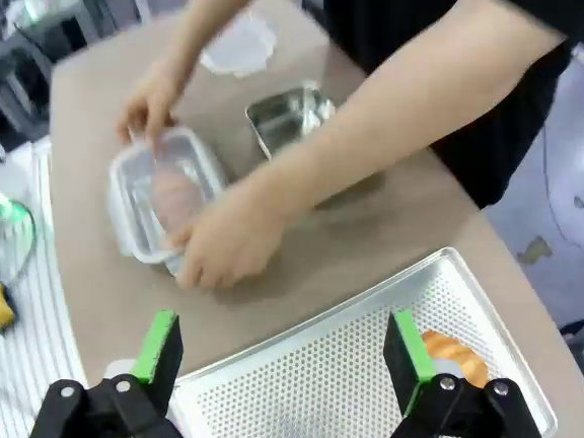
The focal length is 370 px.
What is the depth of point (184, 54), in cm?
46.2
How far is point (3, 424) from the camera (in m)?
0.471
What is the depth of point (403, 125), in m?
0.311
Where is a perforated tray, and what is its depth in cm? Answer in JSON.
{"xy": [314, 385], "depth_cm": 39.0}
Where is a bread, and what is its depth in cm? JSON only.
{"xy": [176, 197], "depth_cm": 48.0}
